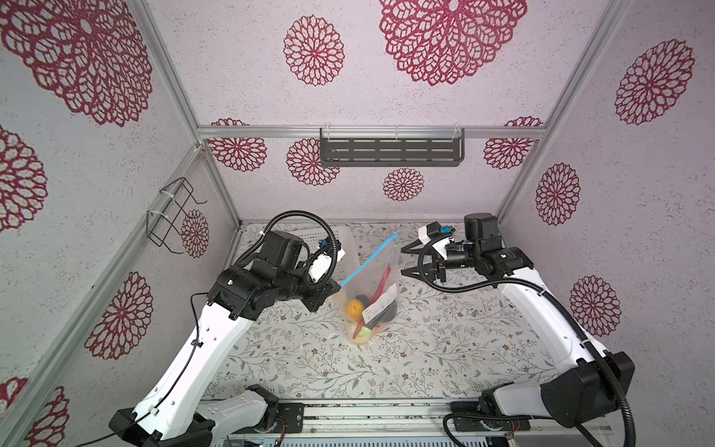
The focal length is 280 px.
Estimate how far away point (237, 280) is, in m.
0.43
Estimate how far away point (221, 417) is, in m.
0.50
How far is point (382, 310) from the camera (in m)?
0.81
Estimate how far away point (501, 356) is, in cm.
86.5
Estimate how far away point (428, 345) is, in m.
0.88
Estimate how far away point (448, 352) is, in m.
0.87
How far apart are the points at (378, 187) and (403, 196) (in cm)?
12.3
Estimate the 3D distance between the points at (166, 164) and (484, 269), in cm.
91.6
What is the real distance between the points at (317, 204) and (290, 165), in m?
0.21
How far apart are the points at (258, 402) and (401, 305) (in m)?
0.54
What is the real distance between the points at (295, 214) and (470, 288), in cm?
33.9
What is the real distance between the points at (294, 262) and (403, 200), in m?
0.81
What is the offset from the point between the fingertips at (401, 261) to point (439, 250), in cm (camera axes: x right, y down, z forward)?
7.1, -2.8, -8.1
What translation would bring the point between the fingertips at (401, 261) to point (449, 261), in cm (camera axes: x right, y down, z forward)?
9.9, -0.3, -6.0
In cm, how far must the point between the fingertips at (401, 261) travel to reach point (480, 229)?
19.6
